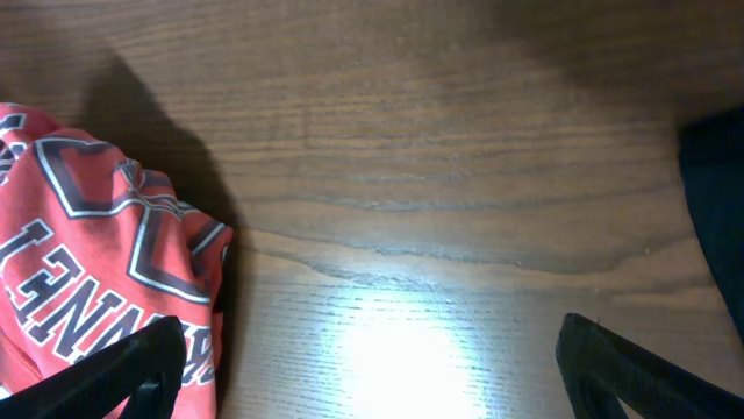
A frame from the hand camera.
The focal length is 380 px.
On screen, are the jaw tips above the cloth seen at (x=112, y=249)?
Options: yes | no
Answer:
no
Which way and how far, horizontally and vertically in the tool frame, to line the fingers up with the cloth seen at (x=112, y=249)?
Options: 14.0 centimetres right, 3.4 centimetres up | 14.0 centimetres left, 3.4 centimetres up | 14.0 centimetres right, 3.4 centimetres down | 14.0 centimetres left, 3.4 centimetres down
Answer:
14.0 centimetres left, 3.4 centimetres down
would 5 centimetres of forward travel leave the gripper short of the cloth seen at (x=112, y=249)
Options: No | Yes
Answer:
Yes
